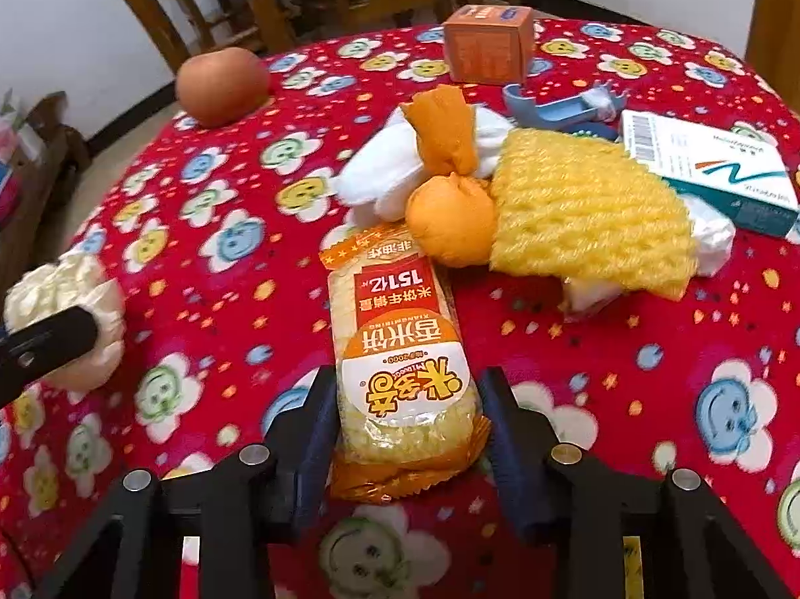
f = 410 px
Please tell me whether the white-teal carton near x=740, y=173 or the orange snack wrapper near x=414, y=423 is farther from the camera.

the white-teal carton

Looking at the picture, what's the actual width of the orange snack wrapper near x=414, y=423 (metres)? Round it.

~0.04 m

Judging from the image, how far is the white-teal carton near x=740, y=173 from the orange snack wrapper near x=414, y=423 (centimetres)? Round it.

~17 cm

